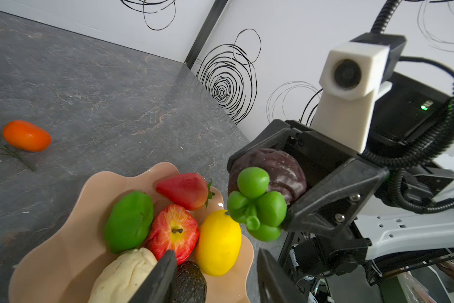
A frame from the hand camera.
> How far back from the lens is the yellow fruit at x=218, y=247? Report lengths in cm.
22.1 cm.
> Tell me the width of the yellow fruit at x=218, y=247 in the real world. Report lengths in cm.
5.4 cm.
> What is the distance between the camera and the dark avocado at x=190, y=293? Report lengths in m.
0.195 m.
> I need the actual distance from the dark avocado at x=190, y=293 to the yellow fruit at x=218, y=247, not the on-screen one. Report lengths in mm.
53 mm.
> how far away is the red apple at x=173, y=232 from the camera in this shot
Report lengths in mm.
218 mm.
